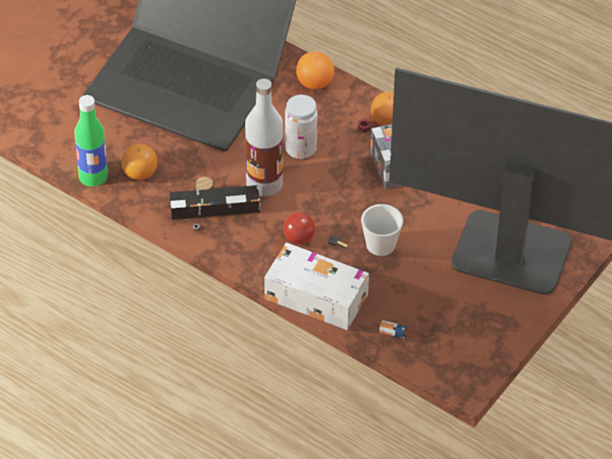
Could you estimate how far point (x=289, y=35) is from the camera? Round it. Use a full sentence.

The camera is separated from point (x=289, y=35) by 6.3 m.

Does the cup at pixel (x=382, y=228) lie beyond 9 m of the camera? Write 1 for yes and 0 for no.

0

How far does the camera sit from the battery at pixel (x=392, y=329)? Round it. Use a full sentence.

The battery at pixel (x=392, y=329) has a depth from the camera of 4.9 m.

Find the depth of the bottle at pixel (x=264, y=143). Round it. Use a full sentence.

In camera coordinates, the bottle at pixel (x=264, y=143) has a depth of 5.0 m.

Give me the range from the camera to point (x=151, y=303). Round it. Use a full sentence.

Point (x=151, y=303) is at a depth of 5.7 m.

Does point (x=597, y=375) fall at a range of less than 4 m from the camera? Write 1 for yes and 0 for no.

0

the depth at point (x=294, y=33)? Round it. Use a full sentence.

Point (x=294, y=33) sits 6.3 m from the camera.

